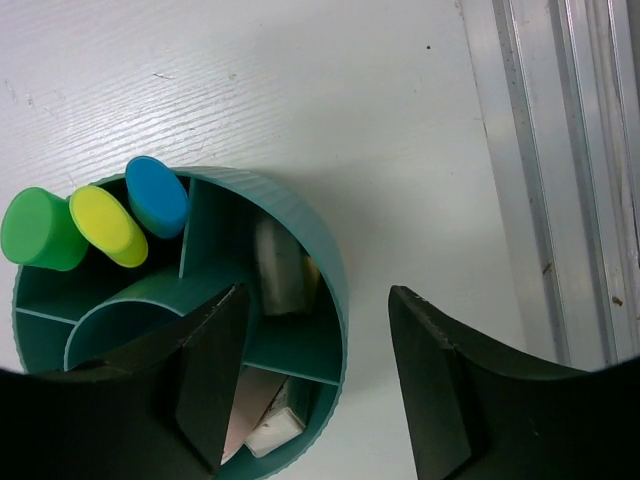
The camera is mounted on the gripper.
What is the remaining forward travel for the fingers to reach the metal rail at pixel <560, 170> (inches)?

about 4.4 in

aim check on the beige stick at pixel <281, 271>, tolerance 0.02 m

no

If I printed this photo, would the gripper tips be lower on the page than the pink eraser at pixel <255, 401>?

no

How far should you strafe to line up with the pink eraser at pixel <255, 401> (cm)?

left by 2.8 cm

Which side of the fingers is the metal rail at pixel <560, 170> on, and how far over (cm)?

right by 15.2 cm

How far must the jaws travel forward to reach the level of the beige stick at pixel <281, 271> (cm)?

about 3.3 cm

